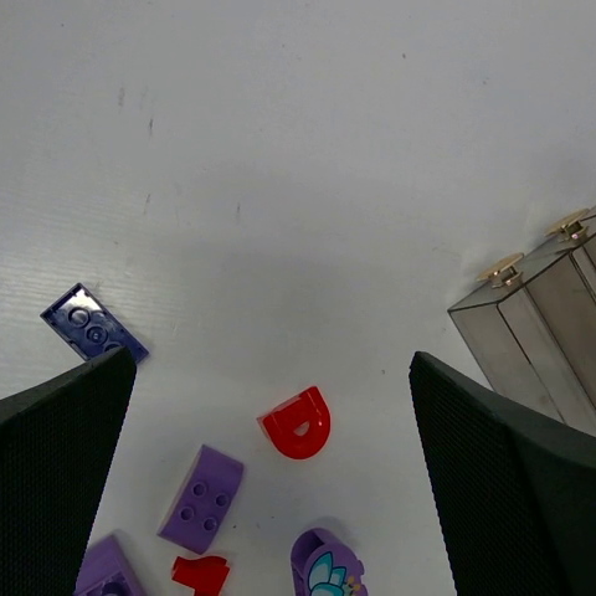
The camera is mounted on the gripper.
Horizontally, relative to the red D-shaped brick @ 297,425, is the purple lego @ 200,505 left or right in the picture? left
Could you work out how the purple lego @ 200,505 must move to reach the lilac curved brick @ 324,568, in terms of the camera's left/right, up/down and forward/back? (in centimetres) 7.8 right, 4.2 down and 0.5 forward
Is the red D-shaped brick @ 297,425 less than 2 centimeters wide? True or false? False.
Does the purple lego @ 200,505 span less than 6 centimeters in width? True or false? True.
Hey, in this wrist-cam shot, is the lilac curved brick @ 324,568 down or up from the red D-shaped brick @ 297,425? down
